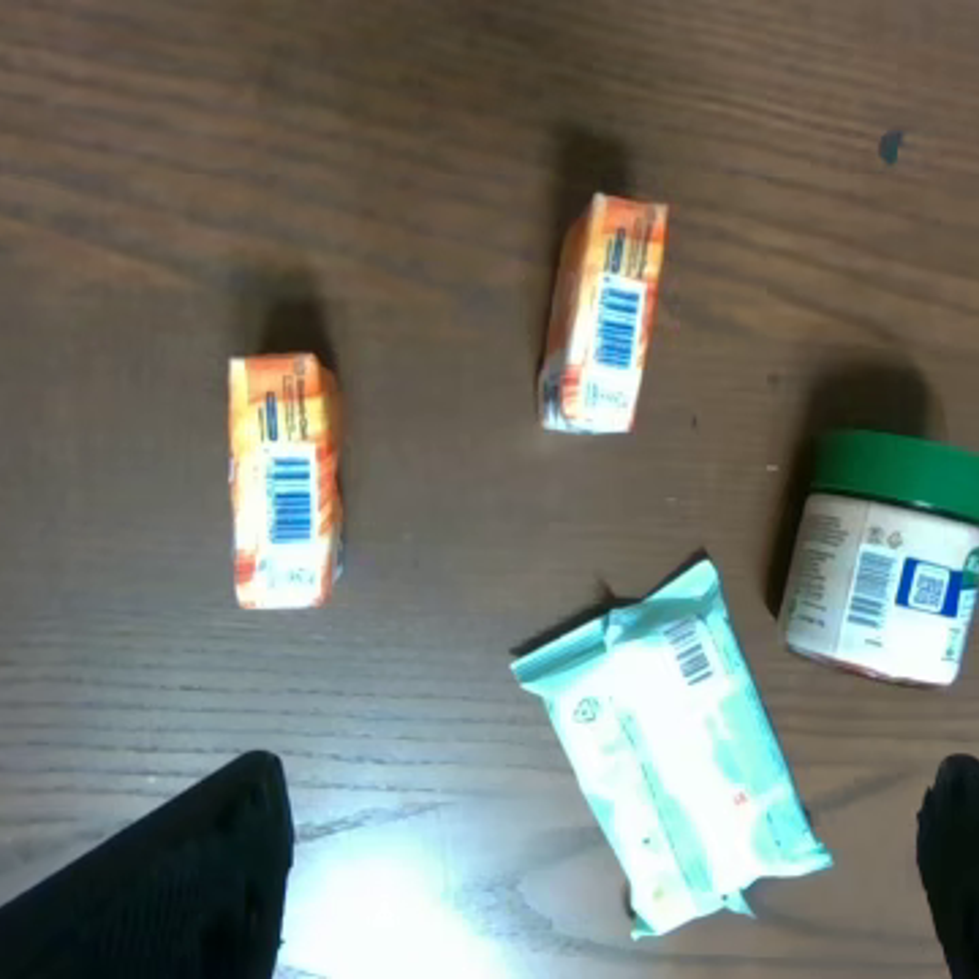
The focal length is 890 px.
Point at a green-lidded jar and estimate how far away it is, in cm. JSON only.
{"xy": [904, 490], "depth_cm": 30.4}
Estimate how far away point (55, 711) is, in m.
0.290
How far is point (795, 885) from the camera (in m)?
0.370
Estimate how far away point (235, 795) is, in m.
0.085
